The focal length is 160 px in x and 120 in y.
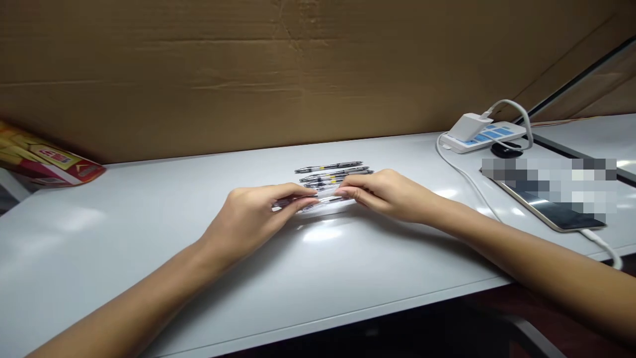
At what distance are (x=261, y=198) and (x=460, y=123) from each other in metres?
0.44

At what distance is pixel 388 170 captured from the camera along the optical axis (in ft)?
0.62

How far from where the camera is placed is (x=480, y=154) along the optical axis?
0.36m

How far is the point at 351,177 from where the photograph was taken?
19.6 cm

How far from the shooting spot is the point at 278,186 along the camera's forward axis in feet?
0.53

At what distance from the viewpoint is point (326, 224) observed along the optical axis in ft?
0.75

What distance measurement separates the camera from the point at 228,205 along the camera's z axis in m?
0.15

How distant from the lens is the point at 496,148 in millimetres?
354

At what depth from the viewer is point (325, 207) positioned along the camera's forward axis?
0.25 metres

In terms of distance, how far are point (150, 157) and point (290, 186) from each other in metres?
0.38

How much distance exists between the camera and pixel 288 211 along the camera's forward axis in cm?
18.0

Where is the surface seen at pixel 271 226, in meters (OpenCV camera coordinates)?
(-0.056, 0.065, 0.162)

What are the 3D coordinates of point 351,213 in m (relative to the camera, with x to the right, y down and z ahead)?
(0.041, 0.071, 0.246)

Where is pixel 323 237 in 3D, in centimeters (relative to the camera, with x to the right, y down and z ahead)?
(-0.3, 10.8, 21.8)
